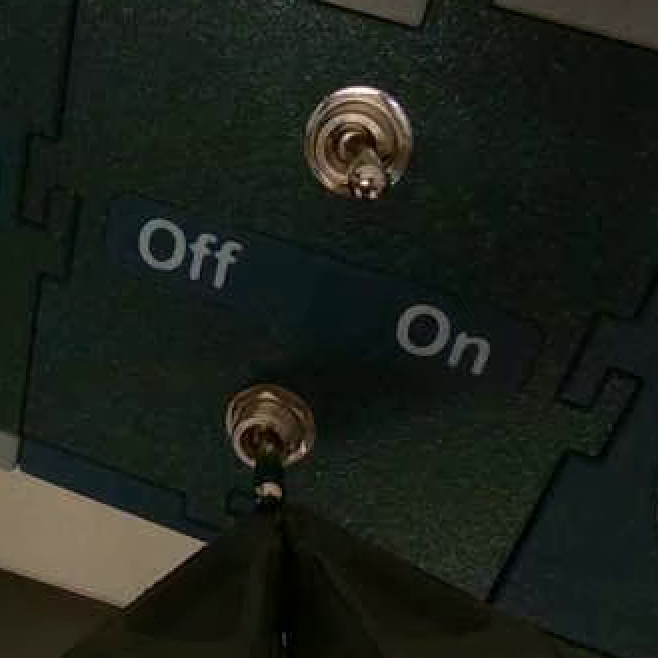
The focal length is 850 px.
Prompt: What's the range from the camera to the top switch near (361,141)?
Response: 13 cm

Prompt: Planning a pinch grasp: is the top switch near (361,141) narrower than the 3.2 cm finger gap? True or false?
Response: true

